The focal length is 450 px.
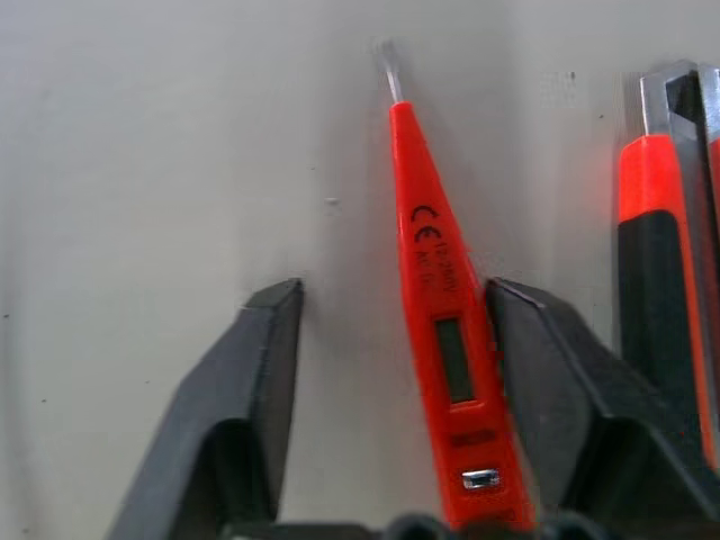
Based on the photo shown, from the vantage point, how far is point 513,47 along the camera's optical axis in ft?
0.362

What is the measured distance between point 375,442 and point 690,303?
0.076 metres

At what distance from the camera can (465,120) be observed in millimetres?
108

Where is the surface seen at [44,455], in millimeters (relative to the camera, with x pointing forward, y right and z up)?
(102, -73, -43)

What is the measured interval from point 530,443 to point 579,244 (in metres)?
0.051

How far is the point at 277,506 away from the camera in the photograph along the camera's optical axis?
76 mm

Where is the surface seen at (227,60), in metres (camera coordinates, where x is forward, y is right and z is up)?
(0.109, -0.033, 0.052)

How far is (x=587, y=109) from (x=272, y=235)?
0.274ft

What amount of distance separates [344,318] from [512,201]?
4.9cm

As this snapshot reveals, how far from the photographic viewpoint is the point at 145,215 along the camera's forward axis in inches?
4.21

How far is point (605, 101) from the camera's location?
0.359 ft

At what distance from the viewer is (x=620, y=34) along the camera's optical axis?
0.110 metres

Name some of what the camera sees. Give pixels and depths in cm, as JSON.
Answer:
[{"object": "slim orange tester", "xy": [439, 325], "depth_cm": 9.7}]

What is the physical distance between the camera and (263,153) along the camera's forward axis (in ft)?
0.353

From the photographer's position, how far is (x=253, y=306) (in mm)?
85
